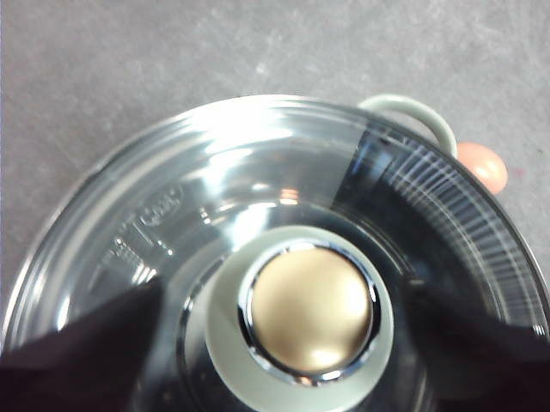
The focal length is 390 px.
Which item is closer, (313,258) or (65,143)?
(313,258)

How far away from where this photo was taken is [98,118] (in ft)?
1.18

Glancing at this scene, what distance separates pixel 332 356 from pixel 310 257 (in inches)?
1.25

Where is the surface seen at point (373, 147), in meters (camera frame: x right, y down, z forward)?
(0.052, -0.034, 0.221)

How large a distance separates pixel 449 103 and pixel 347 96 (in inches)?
4.07

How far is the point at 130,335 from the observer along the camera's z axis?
0.11 m

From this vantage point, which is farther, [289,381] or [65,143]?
[65,143]

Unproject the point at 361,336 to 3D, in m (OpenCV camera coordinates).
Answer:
(0.025, 0.041, 0.124)

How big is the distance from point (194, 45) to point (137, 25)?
2.54 inches

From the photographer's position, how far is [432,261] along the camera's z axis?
0.24m

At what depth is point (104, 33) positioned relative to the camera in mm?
397

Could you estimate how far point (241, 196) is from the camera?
9.36 inches

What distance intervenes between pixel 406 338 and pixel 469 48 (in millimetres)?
325

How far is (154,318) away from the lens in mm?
123

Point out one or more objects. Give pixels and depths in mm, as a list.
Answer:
- egg (483, 164): 330 mm
- green knob (225, 330): 142 mm

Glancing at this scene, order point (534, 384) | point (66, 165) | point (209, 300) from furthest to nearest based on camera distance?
1. point (66, 165)
2. point (209, 300)
3. point (534, 384)

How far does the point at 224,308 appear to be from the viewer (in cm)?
14.4

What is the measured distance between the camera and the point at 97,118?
1.182ft
